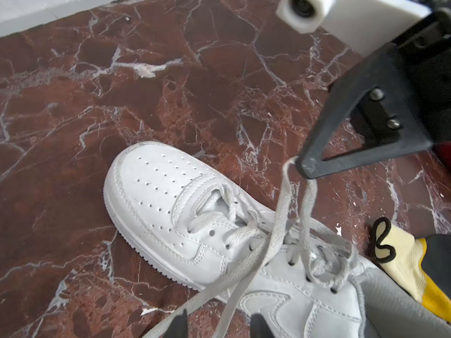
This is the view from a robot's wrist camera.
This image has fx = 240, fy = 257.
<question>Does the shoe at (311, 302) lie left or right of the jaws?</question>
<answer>right</answer>
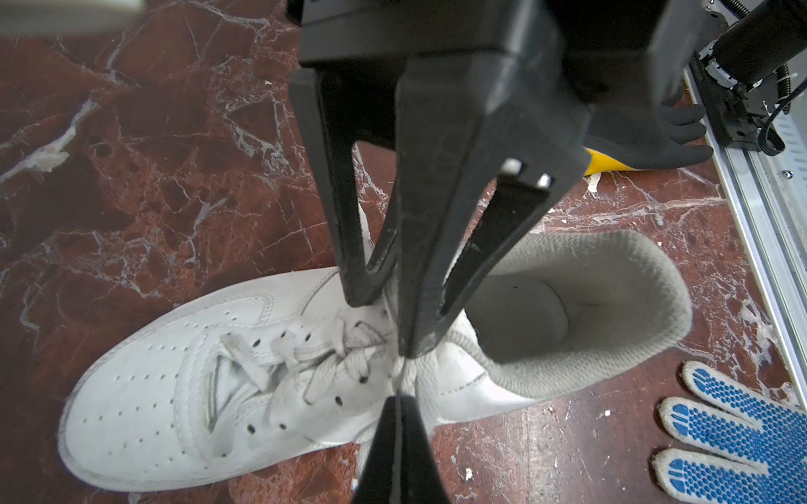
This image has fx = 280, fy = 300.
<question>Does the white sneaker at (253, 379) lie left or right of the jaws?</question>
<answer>left</answer>
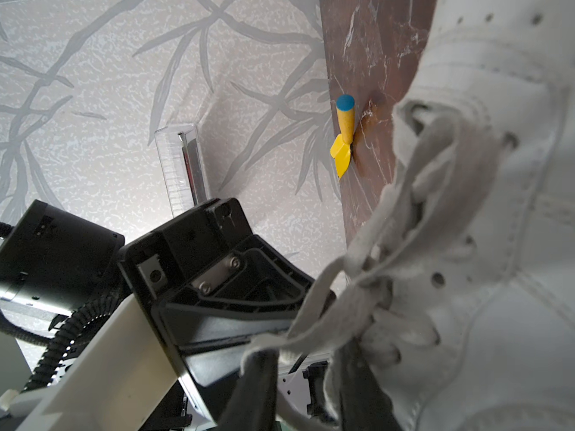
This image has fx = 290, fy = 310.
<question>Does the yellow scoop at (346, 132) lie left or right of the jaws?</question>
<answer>right</answer>
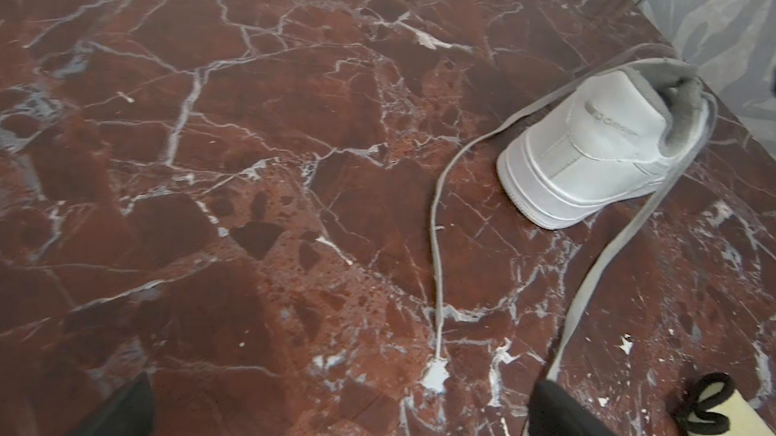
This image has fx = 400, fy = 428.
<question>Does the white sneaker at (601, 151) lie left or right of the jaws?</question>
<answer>right</answer>
